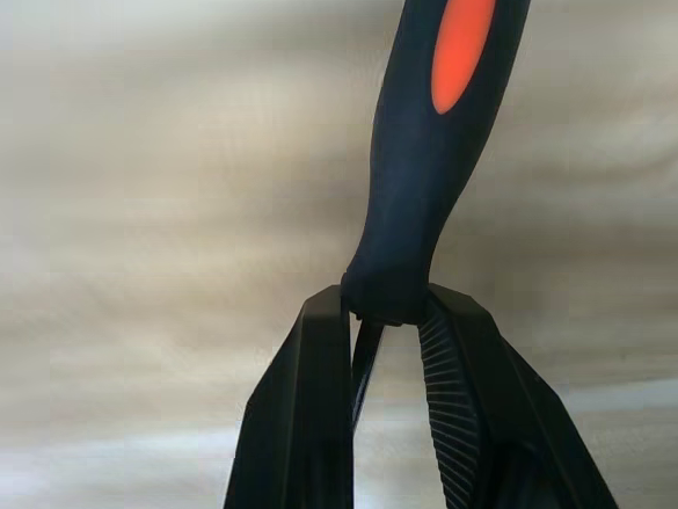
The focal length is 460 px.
Prompt: Depth of point (437, 311) from the viewer? No need to be exact.
Response: 3 in

Prompt: In this picture, how far from the camera is point (417, 128)?
(A) 2 in
(B) 6 in
(C) 3 in
Response: C

Prompt: Estimate depth: point (311, 383).
(A) 5 in
(B) 3 in
Response: B

Prompt: Estimate the camera's range to point (643, 182).
(A) 5 in
(B) 3 in
Response: A

Prompt: Report the depth value at point (495, 58).
(A) 6 in
(B) 2 in
(C) 3 in
Response: C

